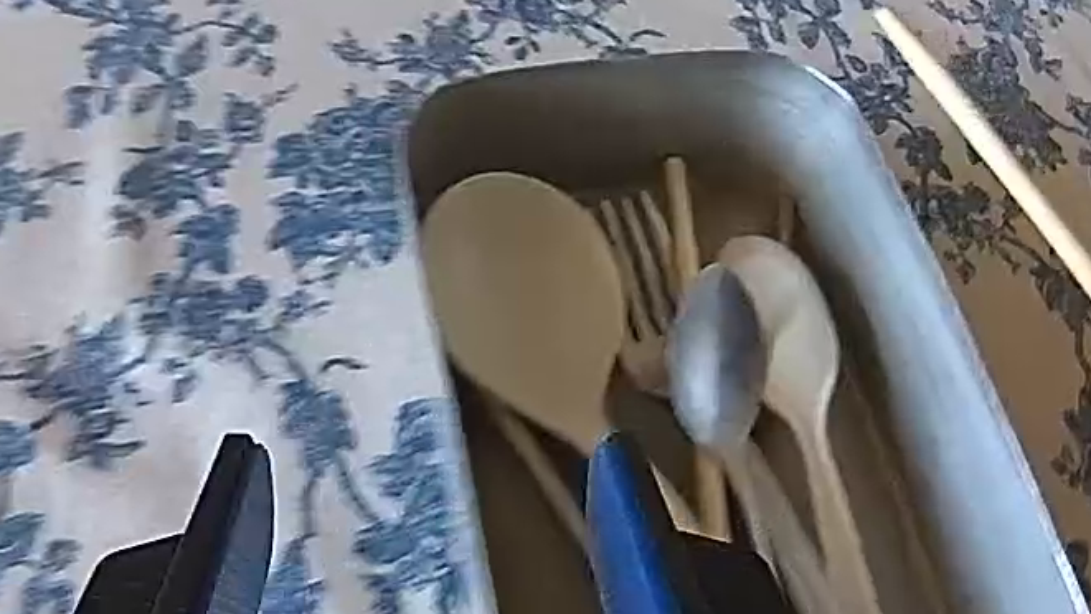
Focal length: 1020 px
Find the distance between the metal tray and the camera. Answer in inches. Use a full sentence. From where the picture was taken, the metal tray is about 8 inches away.
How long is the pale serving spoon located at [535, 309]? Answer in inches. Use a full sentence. End to end, the pale serving spoon located at [535, 309] spans about 3 inches.
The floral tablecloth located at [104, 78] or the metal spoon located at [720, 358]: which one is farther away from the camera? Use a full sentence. Between the floral tablecloth and the metal spoon located at [720, 358], the more distant from the lens is the floral tablecloth.
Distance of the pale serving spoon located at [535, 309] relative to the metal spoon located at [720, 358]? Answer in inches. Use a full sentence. Going straight from the metal spoon located at [720, 358] to the pale serving spoon located at [535, 309] covers 2 inches.
